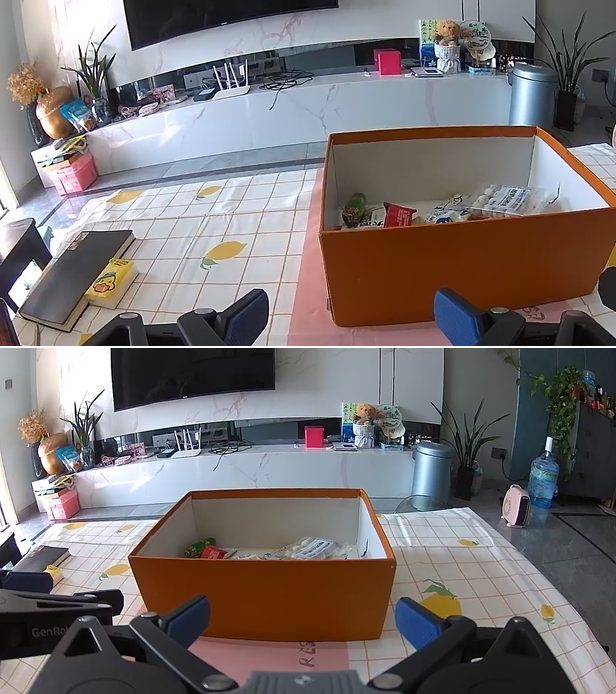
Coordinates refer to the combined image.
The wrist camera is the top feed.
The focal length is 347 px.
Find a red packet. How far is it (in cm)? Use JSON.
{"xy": [398, 214], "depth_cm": 34.9}
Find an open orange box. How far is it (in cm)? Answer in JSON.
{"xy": [465, 264], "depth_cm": 27.5}
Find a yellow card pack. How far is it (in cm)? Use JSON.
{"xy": [111, 283], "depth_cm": 35.2}
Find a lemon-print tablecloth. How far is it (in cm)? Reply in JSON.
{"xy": [201, 236], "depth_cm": 46.0}
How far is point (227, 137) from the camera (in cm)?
169.2
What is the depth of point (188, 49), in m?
1.627
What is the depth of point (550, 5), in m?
1.573
